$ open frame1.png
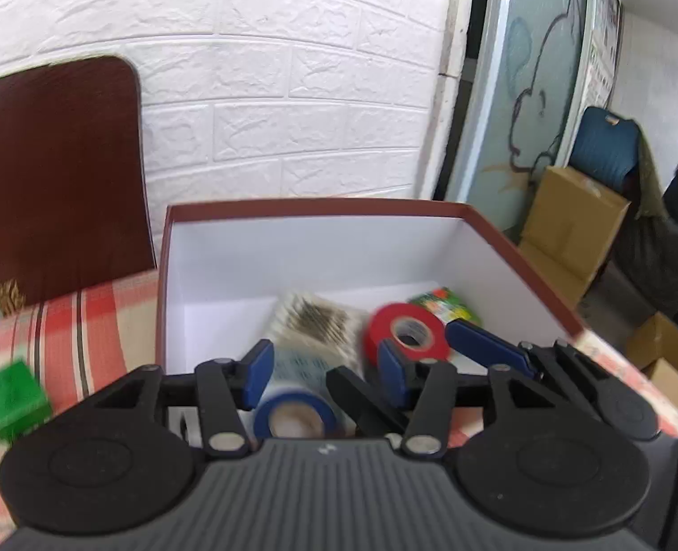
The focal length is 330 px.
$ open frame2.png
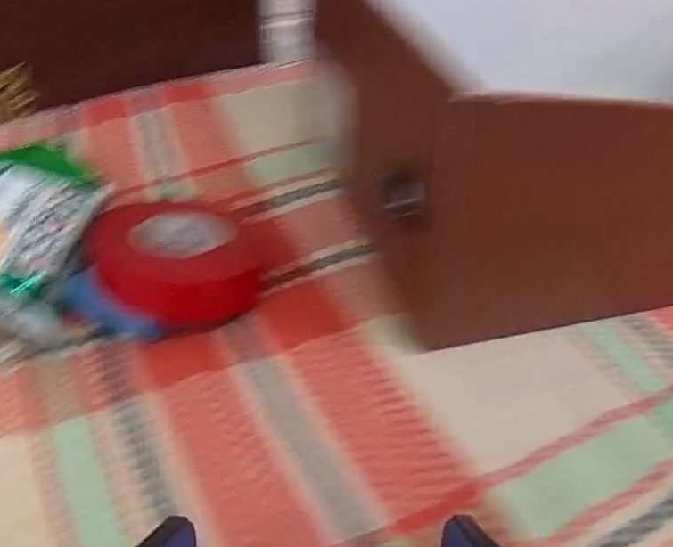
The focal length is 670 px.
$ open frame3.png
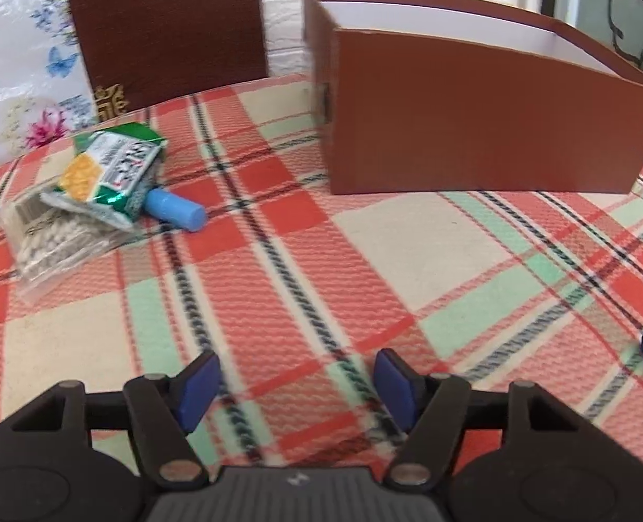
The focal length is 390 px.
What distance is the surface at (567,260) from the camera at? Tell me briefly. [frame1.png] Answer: It's roughly 95.4 centimetres from the lens.
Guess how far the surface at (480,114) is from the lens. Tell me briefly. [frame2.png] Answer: I'd say 17.6 centimetres.
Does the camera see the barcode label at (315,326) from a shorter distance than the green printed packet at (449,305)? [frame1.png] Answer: Yes.
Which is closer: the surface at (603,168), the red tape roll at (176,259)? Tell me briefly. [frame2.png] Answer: The surface at (603,168) is closer to the camera.
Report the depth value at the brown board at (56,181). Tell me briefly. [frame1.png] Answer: 21.7 centimetres or so.
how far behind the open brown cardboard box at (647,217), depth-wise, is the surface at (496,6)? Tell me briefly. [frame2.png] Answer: Approximately 13.1 centimetres.
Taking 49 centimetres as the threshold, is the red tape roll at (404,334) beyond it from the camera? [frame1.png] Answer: No.
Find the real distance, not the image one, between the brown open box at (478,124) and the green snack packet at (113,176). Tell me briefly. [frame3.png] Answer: That's roughly 21.7 centimetres.
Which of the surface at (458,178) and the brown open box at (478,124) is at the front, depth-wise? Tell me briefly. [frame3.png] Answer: The nearer one is the brown open box at (478,124).
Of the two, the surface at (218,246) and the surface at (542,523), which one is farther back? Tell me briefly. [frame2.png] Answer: The surface at (218,246) is the more distant one.
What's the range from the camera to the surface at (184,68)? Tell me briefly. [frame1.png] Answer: About 26.5 centimetres.
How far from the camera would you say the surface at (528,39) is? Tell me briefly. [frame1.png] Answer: 57.5 centimetres from the camera.
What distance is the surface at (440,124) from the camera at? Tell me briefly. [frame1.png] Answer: The camera is 54.4 centimetres from the surface at (440,124).
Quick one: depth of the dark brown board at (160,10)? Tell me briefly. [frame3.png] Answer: It's about 31.9 centimetres away.
